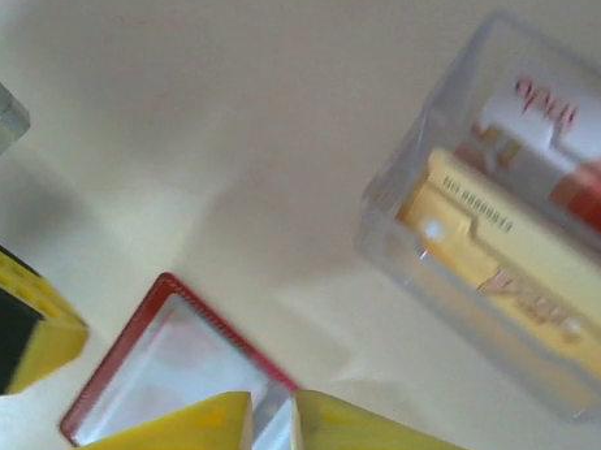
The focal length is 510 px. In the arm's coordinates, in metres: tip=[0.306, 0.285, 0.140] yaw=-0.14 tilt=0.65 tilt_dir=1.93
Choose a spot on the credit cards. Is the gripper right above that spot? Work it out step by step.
Credit cards: at (528, 275)
Going straight down, the gripper lands at: (374, 343)
Gap right in the picture ≈ 0.055 m
Gap up in the picture ≈ 0.028 m
Picture right, in the arm's axes = (cos(yaw), sin(yaw)) = (cos(-0.14), sin(-0.14)) = (0.990, -0.140)
Picture up, in the arm's axes = (-sin(yaw), cos(yaw)) = (0.140, 0.990)
Move = gap right * picture right + gap up * picture up = 0.055 * (0.990, -0.140) + 0.028 * (0.140, 0.990) = (0.058, 0.020) m
New position = tip + move = (0.306, 0.285) + (0.058, 0.020) = (0.364, 0.305) m
Distance to move = sqrt(0.058^2 + 0.020^2) = 0.061 m
Lined up (within 0.02 m)? 0.061 >= 0.02, so no
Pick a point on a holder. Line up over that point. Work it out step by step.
Holder: at (158, 358)
Going straight down, the gripper lands at: (374, 343)
Gap right in the picture ≈ -0.098 m
Gap up in the picture ≈ -0.011 m
Picture right, in the arm's axes = (cos(yaw), sin(yaw)) = (cos(-0.14), sin(-0.14)) = (0.990, -0.140)
Picture up, in the arm's axes = (-sin(yaw), cos(yaw)) = (0.140, 0.990)
Move = gap right * picture right + gap up * picture up = -0.098 * (0.990, -0.140) + (-0.011) * (0.140, 0.990) = (-0.099, 0.003) m
New position = tip + move = (0.306, 0.285) + (-0.099, 0.003) = (0.207, 0.288) m
Distance to move = sqrt((-0.099)^2 + 0.003^2) = 0.099 m
Already lined up (within 0.02 m)? 0.099 >= 0.02, so no
